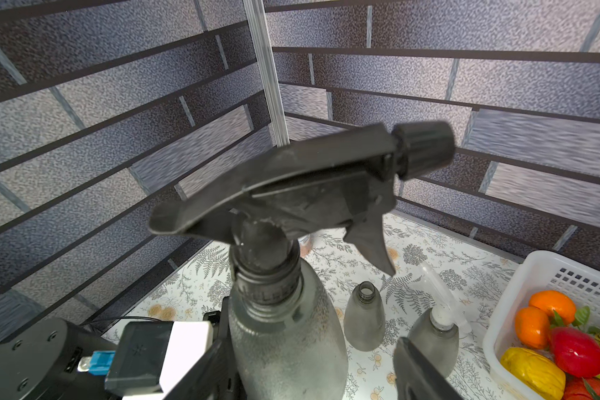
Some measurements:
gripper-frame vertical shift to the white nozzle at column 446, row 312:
down by 17.1 cm
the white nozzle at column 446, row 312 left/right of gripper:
right
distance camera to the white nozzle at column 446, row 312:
33.1 cm
